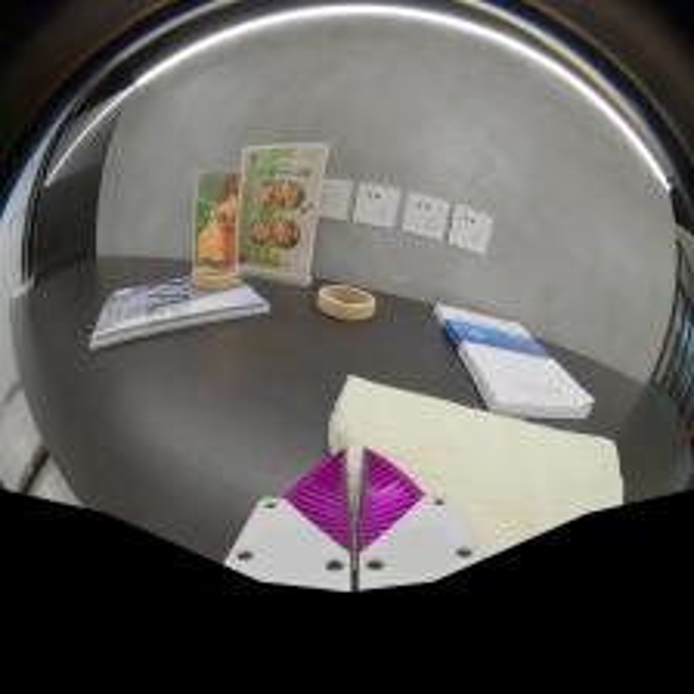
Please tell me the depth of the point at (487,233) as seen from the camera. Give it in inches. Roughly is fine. 19 inches, roughly.
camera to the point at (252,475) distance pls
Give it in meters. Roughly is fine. Maybe 0.17 meters.
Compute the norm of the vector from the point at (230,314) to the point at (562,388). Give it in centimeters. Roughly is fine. Close to 52 centimeters.
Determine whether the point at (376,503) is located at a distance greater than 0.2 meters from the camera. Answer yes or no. No
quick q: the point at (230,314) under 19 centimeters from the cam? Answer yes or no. No
